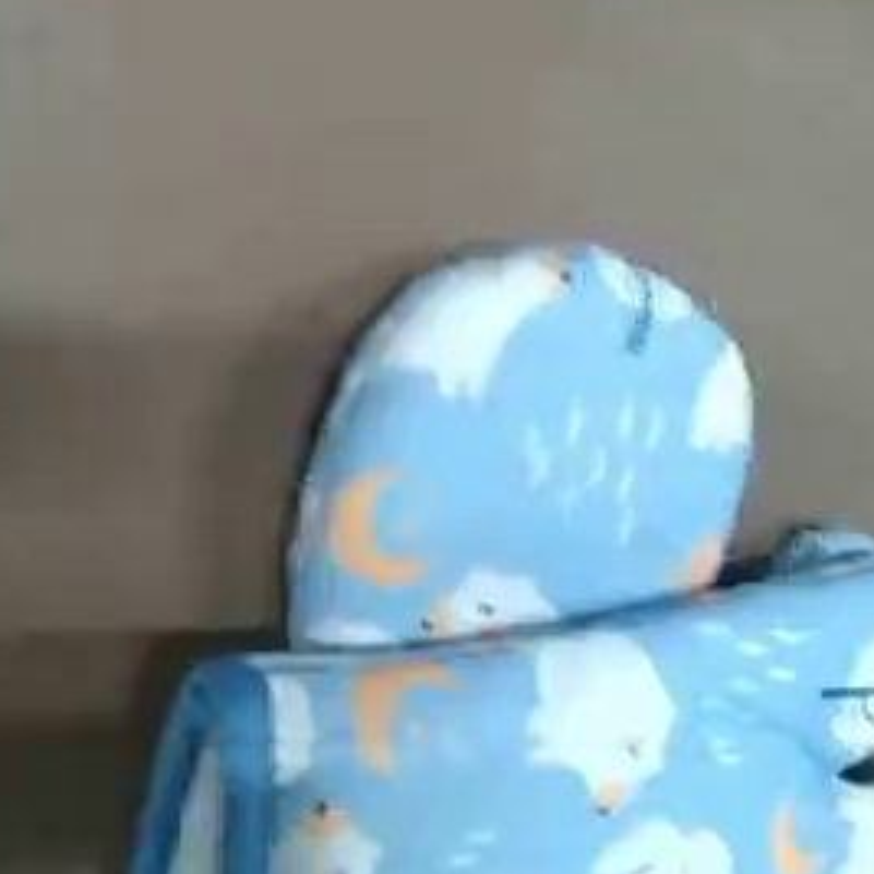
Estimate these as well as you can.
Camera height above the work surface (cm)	23.8
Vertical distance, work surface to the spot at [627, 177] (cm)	0.0
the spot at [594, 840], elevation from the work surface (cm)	4.1
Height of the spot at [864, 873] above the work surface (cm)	3.2
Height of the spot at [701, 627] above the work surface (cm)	3.1
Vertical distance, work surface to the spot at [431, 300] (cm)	1.8
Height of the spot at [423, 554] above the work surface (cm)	2.2
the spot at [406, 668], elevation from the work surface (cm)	3.3
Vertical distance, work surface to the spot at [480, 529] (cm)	2.1
